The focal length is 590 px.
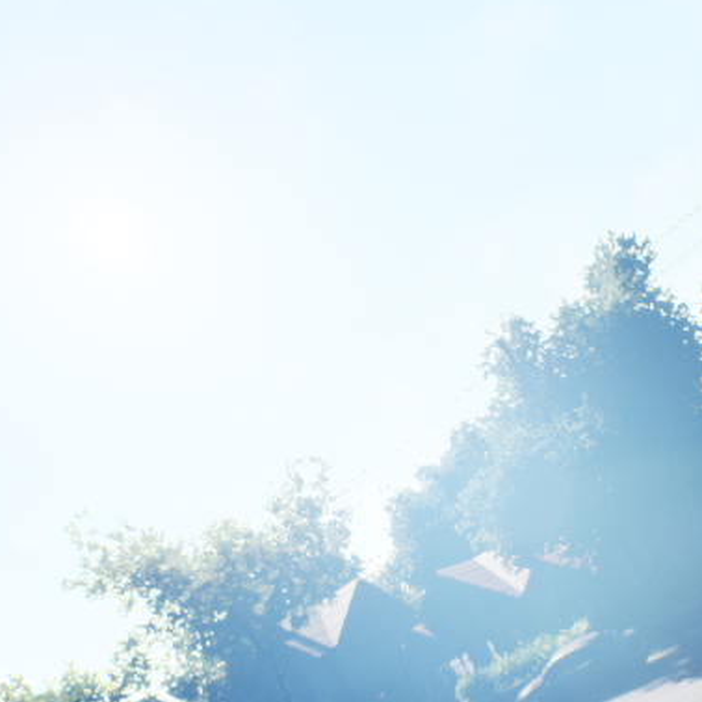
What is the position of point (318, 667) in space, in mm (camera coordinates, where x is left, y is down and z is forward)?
(2292, 23017, 40703)

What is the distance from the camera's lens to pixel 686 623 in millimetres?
18727

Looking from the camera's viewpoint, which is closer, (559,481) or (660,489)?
(660,489)

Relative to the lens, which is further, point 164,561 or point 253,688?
point 253,688

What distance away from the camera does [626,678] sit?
52.6 ft

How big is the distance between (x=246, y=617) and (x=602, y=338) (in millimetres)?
70115

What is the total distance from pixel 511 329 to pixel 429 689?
2556 cm

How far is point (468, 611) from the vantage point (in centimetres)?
3489

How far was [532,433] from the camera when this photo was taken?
23623 mm

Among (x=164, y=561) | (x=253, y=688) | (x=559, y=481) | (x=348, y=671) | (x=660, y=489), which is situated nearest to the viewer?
(x=660, y=489)

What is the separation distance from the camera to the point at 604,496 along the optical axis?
21298 mm

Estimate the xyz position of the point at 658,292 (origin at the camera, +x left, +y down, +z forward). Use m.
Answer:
(-11.76, -2.15, 21.86)

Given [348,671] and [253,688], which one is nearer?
[348,671]

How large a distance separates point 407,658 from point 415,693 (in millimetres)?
5164

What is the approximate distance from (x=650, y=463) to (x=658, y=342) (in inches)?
196

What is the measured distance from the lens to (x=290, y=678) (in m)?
42.3

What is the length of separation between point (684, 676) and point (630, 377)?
10725 mm

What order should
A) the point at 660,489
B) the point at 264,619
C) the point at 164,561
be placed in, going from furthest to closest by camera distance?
the point at 164,561
the point at 264,619
the point at 660,489

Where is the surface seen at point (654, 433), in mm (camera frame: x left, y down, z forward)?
(-10229, 2801, 18631)

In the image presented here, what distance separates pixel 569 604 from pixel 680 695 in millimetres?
18925

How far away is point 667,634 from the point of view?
750 inches

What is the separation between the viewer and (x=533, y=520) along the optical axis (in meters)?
22.0

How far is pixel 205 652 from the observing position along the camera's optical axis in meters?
72.7
